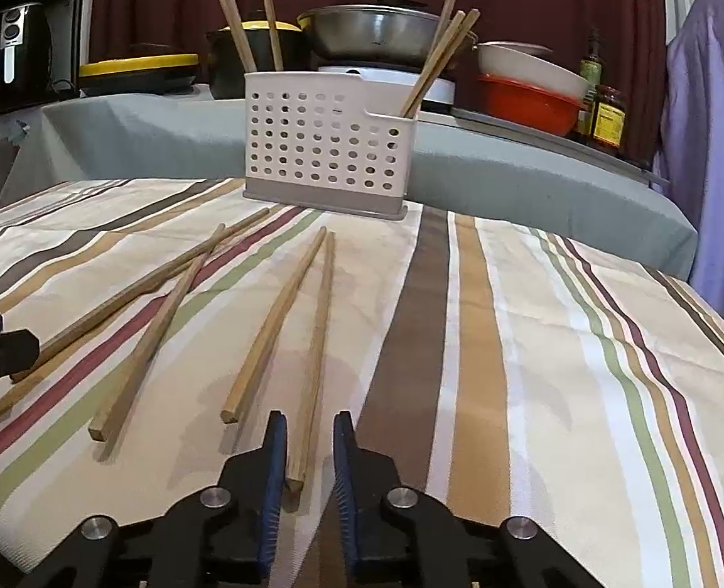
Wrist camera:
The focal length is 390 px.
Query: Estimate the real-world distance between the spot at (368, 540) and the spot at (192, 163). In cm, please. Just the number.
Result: 63.4
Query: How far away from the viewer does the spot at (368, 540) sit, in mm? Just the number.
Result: 65
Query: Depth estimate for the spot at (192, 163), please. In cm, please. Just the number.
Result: 57.0
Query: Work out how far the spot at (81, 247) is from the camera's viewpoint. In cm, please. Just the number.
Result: 25.8
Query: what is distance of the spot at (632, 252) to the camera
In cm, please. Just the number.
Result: 48.9
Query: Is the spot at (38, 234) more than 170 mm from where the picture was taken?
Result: yes
